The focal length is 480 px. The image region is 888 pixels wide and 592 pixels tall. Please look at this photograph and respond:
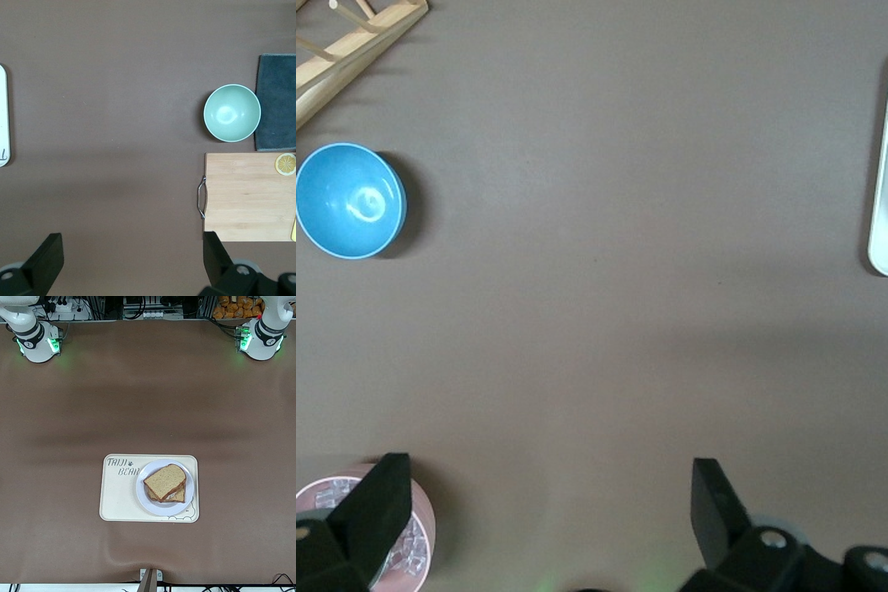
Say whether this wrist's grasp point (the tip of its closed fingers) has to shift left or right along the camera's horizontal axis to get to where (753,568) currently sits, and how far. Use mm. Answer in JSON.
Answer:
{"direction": "right", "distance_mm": 45}

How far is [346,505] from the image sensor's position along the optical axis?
0.12m

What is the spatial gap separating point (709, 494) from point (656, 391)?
51.1 centimetres

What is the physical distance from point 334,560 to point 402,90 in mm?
607

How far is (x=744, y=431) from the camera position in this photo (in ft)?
2.08

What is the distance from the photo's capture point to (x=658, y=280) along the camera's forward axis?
0.61 metres

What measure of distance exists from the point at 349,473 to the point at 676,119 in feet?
2.00

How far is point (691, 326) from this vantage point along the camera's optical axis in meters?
0.61

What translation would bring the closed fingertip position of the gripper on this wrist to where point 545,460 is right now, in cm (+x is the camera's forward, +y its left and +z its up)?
(49.4, 5.0, -16.4)

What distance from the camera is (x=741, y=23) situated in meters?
0.55

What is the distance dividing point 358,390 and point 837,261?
2.146 ft

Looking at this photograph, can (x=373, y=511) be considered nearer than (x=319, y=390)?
Yes

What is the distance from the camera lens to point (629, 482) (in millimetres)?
655

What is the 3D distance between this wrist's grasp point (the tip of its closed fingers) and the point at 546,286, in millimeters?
460

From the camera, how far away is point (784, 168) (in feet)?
1.89

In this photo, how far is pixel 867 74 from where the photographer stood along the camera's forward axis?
553mm

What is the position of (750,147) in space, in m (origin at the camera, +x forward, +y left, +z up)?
(0.573, -0.189, 0.177)

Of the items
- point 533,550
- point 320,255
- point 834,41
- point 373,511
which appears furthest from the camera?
point 533,550

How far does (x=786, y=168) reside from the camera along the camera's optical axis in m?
0.57

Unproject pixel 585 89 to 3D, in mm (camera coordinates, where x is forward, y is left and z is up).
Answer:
(571, 8, 247)

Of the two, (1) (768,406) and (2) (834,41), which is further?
(1) (768,406)

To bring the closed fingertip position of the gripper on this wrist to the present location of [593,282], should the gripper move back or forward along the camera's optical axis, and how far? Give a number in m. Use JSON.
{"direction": "forward", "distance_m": 0.448}

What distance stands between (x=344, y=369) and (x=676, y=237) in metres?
0.48

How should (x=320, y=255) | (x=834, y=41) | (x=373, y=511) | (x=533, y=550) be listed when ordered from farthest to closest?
(x=533, y=550) → (x=320, y=255) → (x=834, y=41) → (x=373, y=511)

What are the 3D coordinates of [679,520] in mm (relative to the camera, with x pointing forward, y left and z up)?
(661, -121, -312)

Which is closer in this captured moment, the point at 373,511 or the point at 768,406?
the point at 373,511

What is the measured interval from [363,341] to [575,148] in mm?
382
